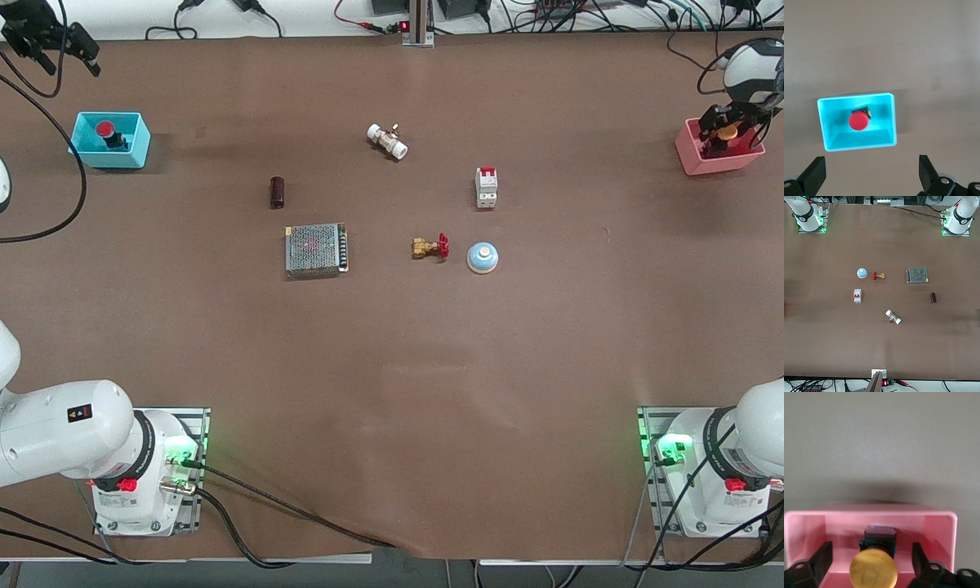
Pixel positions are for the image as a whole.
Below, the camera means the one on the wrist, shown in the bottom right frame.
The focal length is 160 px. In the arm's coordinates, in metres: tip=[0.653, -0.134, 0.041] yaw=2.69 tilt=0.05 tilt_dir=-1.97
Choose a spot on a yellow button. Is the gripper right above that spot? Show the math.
Yellow button: pixel (873, 569)
Spot straight below the gripper: (873, 548)
Error right in the image ≈ 0.002 m
Error up in the image ≈ 0.000 m
Image right, in the arm's axes = (cos(yaw), sin(yaw)) = (cos(2.69), sin(2.69)) = (-0.900, 0.436)
Image up, in the arm's axes = (-sin(yaw), cos(yaw)) = (-0.436, -0.900)
Move = error right × image right + error up × image up = 0.002 × (-0.900, 0.436) + 0.000 × (-0.436, -0.900) = (-0.002, 0.001) m
Target = tip + move = (0.653, -0.134) + (-0.002, 0.001) = (0.651, -0.133) m
Length of the move = √((-0.002)² + 0.001²) = 0.002 m
Lined up (within 0.02 m)? 0.002 < 0.02, so yes
